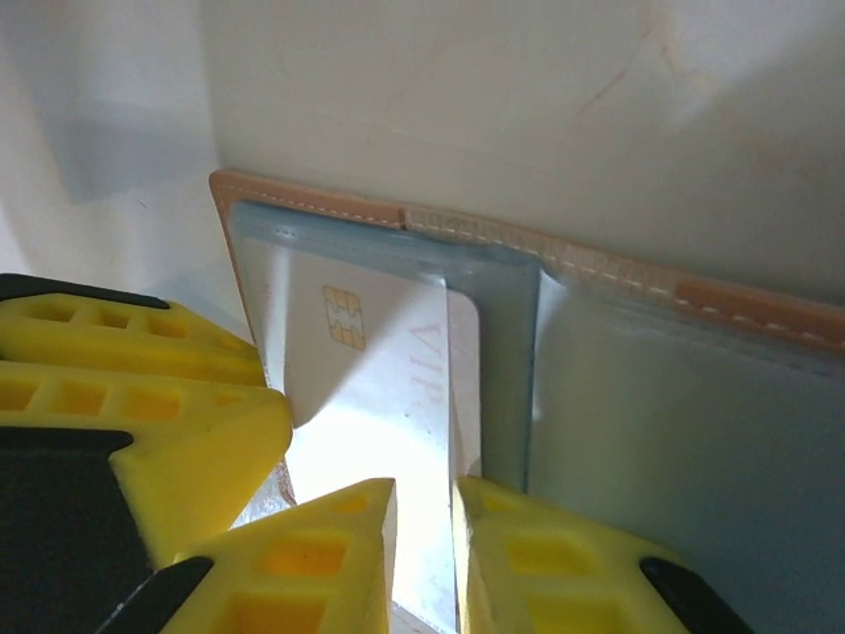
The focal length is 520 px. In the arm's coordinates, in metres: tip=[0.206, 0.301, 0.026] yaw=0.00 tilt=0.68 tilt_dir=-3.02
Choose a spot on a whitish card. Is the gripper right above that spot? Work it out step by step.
Whitish card: at (383, 396)
Going straight down, the gripper lands at: (439, 490)
Error right in the picture ~ -0.013 m
Error up in the picture ~ 0.015 m
Picture right, in the arm's axes = (cos(yaw), sin(yaw)) = (cos(0.00), sin(0.00)) = (1.000, 0.000)
Picture up, in the arm's axes = (-sin(yaw), cos(yaw)) = (0.000, 1.000)
Move = error right * picture right + error up * picture up = -0.013 * (1.000, 0.000) + 0.015 * (0.000, 1.000) = (-0.013, 0.015) m
New position = tip + move = (0.206, 0.301) + (-0.013, 0.015) = (0.193, 0.316) m
Distance to move = sqrt((-0.013)**2 + 0.015**2) = 0.01985 m
Lined up (within 0.02 m)? 0.01985 < 0.02, so yes
